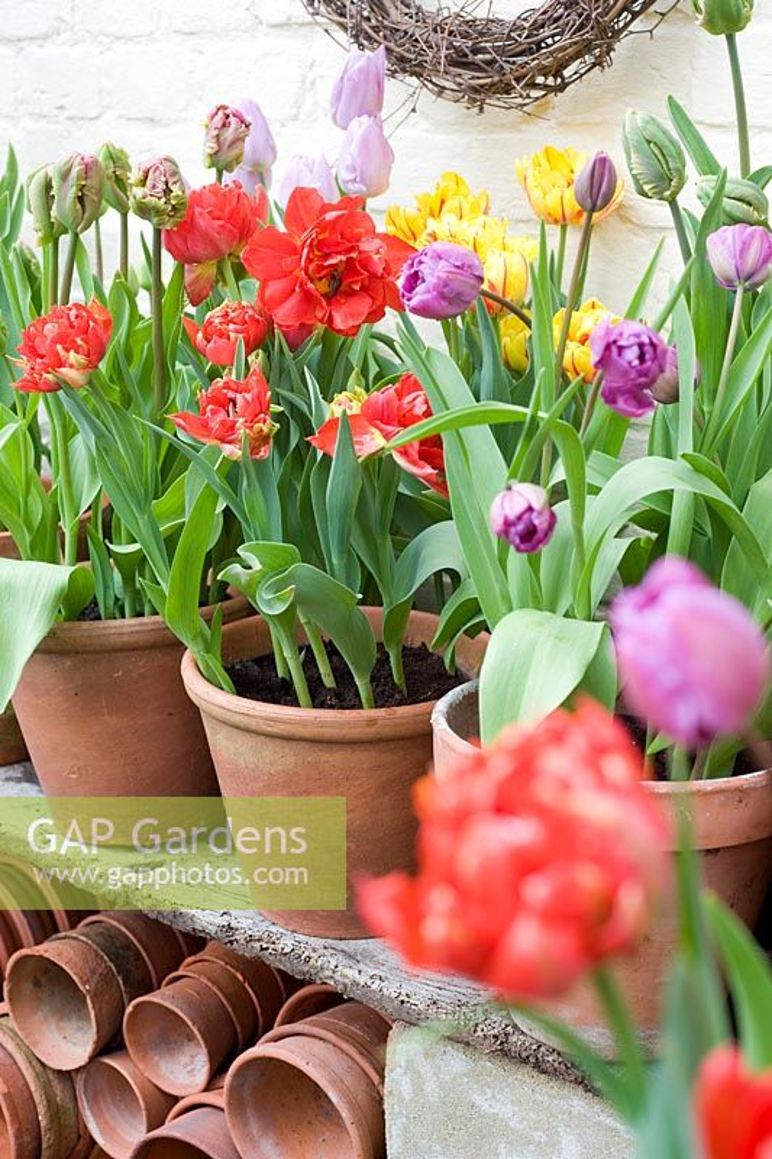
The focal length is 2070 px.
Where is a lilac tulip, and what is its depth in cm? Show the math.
Pixel: (688, 655)
Opposite edges: (648, 572), (729, 735)
Span in the image = sqrt((729 - 648)^2 + (735 - 572)^2) = 182 px
Physical span ≈ 6.6 cm
Distance from the camera = focal length * physical span / span in the image = 2070 * 6.6 / 182 = 75.1 cm
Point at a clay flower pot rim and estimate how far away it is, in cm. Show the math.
Pixel: (315, 717)
Opposite edges: (193, 700), (433, 700)
Span in the image = 433 - 193 = 240 px
Physical span ≈ 18.0 cm
Distance from the camera = focal length * physical span / span in the image = 2070 * 18.0 / 240 = 155.2 cm
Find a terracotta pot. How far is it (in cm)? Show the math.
Pixel: (328, 759)
Opposite edges: (226, 629), (409, 867)
Span in the image = sqrt((409 - 226)^2 + (867 - 629)^2) = 300 px
Physical span ≈ 22.8 cm
Distance from the camera = focal length * physical span / span in the image = 2070 * 22.8 / 300 = 157.3 cm
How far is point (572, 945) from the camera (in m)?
0.75
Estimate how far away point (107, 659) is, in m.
1.74
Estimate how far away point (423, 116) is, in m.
2.02
